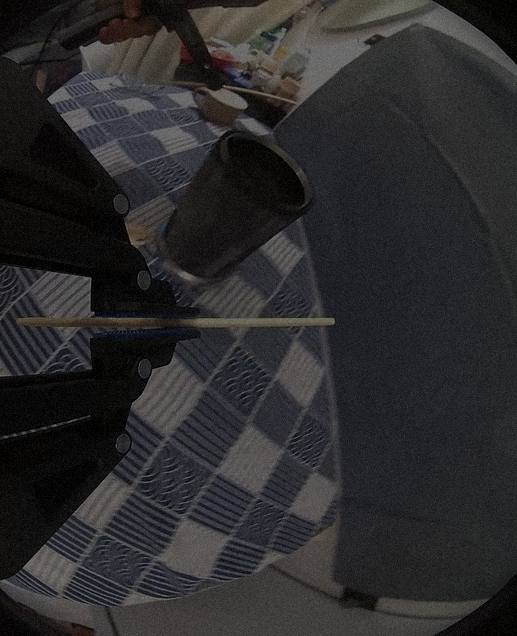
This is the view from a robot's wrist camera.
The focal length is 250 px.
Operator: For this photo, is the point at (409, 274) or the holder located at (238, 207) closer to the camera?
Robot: The holder located at (238, 207) is closer to the camera.
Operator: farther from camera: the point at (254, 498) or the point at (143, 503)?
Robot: That would be the point at (254, 498).
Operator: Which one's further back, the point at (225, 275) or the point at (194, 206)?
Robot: the point at (225, 275)
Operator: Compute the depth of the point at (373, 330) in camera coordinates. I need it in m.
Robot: Roughly 0.332 m from the viewpoint.
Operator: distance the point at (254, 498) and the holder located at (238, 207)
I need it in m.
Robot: approx 0.334 m
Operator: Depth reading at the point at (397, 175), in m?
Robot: Close to 0.286 m.
